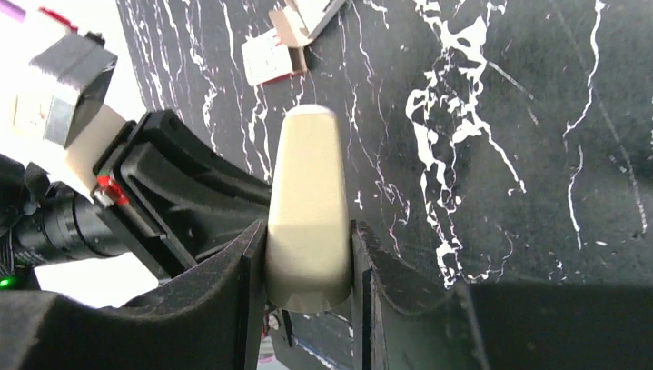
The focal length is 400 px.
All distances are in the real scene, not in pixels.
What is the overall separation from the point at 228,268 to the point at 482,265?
200 mm

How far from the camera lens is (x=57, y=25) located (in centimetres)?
18.8

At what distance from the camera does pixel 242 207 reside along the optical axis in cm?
23.8

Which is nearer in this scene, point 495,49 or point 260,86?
point 495,49

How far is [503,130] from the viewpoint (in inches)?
8.42

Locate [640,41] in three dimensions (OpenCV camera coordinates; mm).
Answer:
(130, -59, 159)

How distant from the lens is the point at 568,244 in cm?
20.5

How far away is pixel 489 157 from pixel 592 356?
0.689 feet

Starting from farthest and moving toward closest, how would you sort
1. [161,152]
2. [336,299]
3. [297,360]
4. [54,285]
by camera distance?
1. [54,285]
2. [297,360]
3. [161,152]
4. [336,299]

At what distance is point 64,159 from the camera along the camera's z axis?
0.192 m

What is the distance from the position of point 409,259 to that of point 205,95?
0.322 metres

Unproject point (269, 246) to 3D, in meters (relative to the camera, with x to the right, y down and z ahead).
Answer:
(-0.018, 0.020, 0.127)

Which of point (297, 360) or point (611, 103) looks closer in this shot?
point (611, 103)

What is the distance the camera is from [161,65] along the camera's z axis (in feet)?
1.845

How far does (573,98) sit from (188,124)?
47.9cm

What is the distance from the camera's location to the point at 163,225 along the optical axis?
22.4cm

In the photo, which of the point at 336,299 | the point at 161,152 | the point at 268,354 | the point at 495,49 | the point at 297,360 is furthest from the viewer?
the point at 268,354

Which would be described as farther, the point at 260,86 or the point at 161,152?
the point at 260,86

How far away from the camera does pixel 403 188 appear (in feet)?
0.922

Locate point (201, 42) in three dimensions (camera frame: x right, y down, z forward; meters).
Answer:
(-0.144, -0.163, 0.450)

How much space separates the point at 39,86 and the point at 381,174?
0.688 ft

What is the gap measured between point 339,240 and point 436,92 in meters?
0.149

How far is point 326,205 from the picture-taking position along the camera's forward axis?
0.129 meters
